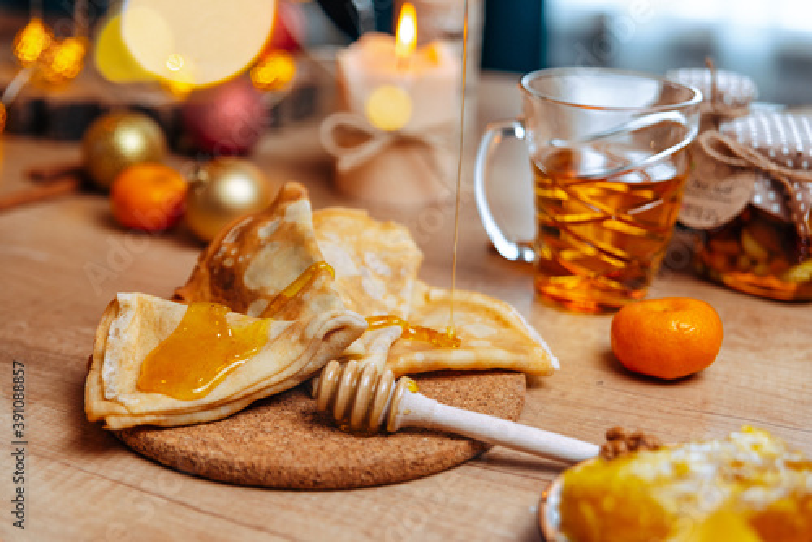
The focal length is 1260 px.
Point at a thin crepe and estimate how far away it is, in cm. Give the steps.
Location: (250, 294)
Opposite edges: (88, 408), (322, 262)
Apparent size = √((322 − 88)² + (408 − 262)²) = 276 px
Real size ≈ 12.8 cm
Distance = focal length × real size / apparent size = 1260 × 12.8 / 276 = 58.4 cm
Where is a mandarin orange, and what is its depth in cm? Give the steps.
Location: (666, 336)
Opposite edges: (611, 338), (721, 335)
Apparent size = √((721 − 611)² + (338 − 335)²) = 110 px
Real size ≈ 5.5 cm
Distance = focal length × real size / apparent size = 1260 × 5.5 / 110 = 63.0 cm
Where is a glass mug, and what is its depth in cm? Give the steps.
Location: (595, 180)
Opposite edges: (578, 310), (614, 70)
Apparent size = √((614 − 578)² + (310 − 70)²) = 243 px
Real size ≈ 13.3 cm
Distance = focal length × real size / apparent size = 1260 × 13.3 / 243 = 69.0 cm
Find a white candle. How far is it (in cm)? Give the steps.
Location: (401, 83)
Opposite edges: (338, 67), (460, 98)
Apparent size = √((460 − 338)² + (98 − 67)²) = 126 px
Real size ≈ 8.6 cm
Distance = focal length × real size / apparent size = 1260 × 8.6 / 126 = 86.0 cm
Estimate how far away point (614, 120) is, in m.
0.67
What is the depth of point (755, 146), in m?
0.70
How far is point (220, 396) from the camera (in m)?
0.56
